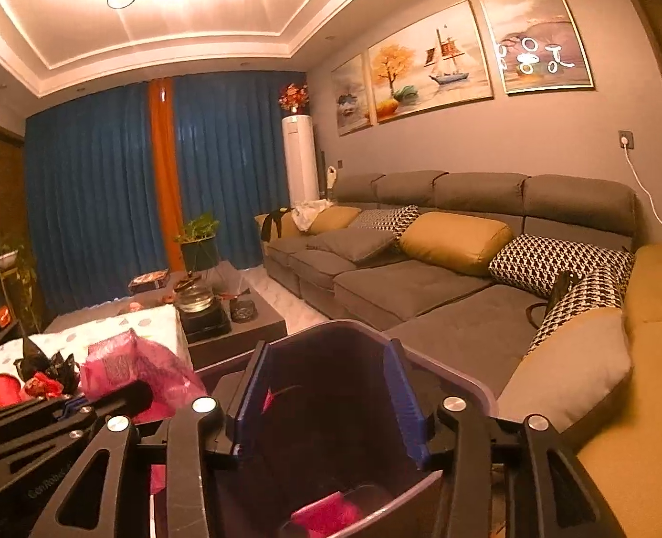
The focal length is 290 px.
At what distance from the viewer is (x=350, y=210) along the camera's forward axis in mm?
2452

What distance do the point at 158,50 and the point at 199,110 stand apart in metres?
0.925

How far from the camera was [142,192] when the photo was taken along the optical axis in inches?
104.66

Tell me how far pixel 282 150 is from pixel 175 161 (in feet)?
4.220

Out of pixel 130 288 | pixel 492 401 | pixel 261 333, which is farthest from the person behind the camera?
pixel 130 288

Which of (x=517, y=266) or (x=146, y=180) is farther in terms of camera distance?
(x=146, y=180)

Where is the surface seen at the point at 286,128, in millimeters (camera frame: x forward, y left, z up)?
(3126, 512, 1628)

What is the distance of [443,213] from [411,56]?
135.2cm

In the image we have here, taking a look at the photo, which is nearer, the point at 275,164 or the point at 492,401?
the point at 492,401

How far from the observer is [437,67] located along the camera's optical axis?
167.3 centimetres

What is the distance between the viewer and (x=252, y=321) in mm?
1067

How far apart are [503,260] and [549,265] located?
9.86 inches

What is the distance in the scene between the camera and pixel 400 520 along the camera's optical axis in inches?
4.52

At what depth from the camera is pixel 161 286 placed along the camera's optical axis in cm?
158.2

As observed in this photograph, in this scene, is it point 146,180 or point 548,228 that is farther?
point 146,180

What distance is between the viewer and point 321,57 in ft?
9.299

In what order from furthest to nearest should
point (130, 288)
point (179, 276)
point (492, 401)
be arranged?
point (179, 276)
point (130, 288)
point (492, 401)

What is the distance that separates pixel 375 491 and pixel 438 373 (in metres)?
0.309

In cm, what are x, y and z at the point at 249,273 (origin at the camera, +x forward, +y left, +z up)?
(319.7, 89.9, -4.5)

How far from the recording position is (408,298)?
1.203 m

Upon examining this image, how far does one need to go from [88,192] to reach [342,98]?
9.679ft

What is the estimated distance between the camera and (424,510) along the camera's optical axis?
130 mm

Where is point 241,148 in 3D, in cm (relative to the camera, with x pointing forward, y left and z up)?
(311.2, 103.0, 139.7)
